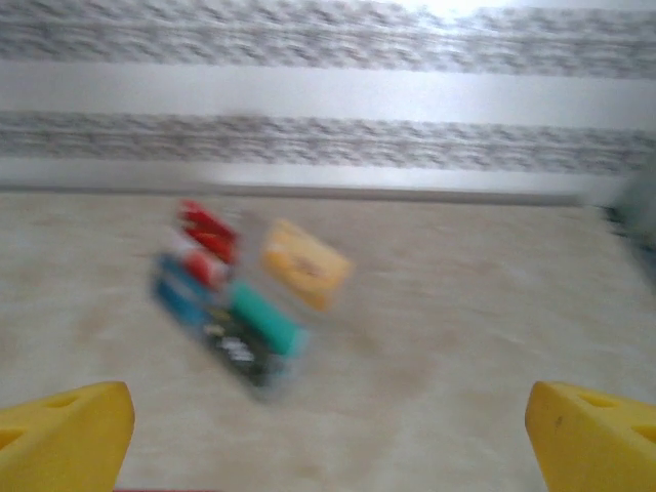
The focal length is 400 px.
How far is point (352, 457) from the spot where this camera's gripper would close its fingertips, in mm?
275

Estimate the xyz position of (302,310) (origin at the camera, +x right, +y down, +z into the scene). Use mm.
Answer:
(-22, 51, 345)

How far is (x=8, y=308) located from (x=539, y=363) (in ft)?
1.819

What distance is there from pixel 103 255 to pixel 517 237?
0.518 meters

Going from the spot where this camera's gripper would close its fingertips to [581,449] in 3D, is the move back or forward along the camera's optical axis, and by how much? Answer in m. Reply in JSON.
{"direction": "back", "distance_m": 0.018}

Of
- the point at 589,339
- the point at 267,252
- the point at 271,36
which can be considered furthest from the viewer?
the point at 271,36

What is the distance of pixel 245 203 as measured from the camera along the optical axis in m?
0.556

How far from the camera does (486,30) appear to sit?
435 mm

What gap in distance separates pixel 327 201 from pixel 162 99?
24.6 centimetres

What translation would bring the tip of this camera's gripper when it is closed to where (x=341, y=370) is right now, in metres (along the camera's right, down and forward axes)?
(0.012, 0.080, 0.293)

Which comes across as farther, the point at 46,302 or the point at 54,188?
the point at 54,188

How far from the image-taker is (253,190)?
58.0 cm

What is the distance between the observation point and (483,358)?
1.304 feet

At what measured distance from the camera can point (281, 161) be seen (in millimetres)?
554

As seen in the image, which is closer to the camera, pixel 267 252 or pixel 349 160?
pixel 267 252

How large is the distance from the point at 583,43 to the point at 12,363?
67.9 cm

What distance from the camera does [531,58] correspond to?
454 millimetres

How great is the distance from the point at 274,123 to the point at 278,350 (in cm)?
30.4

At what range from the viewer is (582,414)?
0.244ft

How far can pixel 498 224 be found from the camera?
0.535 m

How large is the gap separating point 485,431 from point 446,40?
40.2 centimetres

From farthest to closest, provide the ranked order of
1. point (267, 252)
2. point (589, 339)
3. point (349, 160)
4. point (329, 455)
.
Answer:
1. point (349, 160)
2. point (589, 339)
3. point (267, 252)
4. point (329, 455)

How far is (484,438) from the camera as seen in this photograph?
13.56 inches

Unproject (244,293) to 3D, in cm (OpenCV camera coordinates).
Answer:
(-7.4, 3.8, 35.9)

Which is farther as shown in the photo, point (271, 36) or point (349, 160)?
point (349, 160)

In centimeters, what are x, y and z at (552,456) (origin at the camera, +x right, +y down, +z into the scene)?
(4.7, 4.3, 8.4)

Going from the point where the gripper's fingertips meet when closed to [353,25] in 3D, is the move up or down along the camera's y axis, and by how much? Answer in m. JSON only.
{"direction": "up", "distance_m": 0.280}
